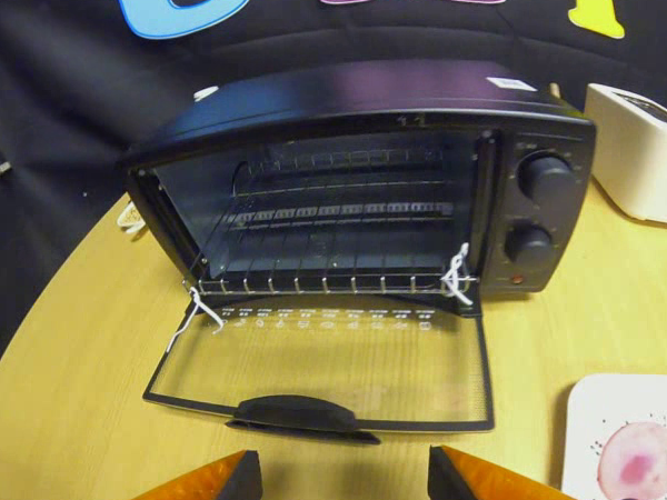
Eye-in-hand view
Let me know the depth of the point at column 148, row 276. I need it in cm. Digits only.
44.4
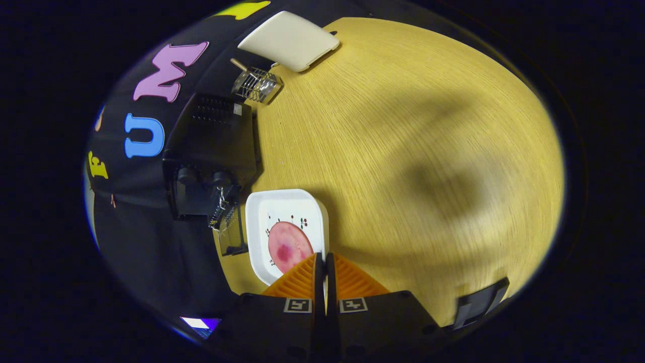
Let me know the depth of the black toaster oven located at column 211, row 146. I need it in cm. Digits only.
21.9
